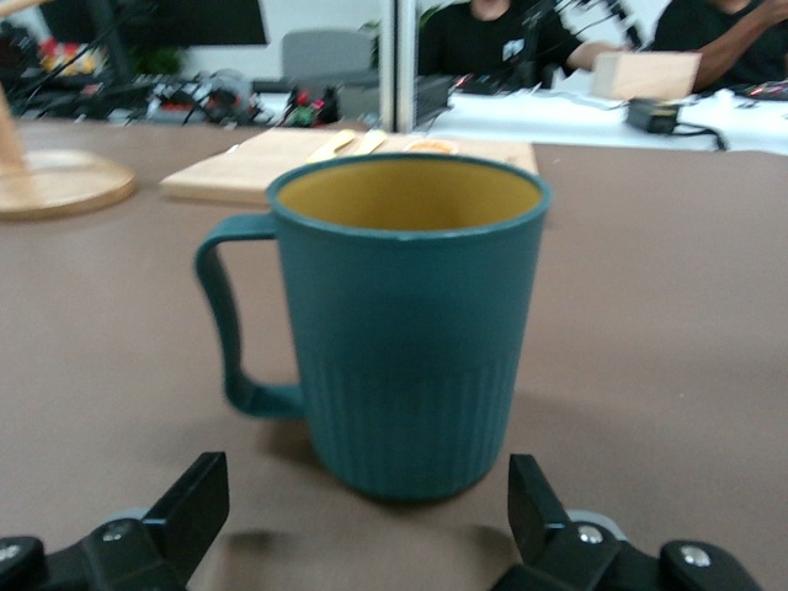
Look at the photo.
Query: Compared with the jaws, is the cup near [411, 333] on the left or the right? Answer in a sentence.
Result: Compared with the jaws, the cup near [411, 333] is off to the right.
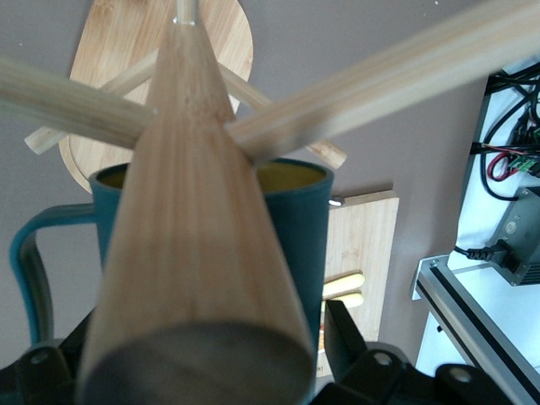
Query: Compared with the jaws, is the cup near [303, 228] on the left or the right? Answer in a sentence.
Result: Compared with the jaws, the cup near [303, 228] is off to the right.
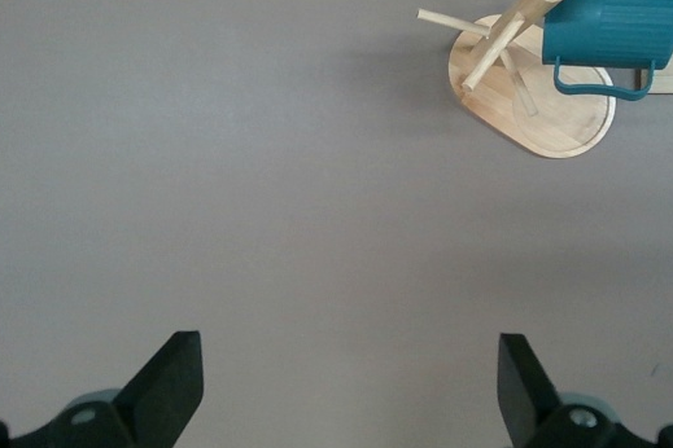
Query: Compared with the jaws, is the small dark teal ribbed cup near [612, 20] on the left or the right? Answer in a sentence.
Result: Compared with the jaws, the small dark teal ribbed cup near [612, 20] is off to the right.
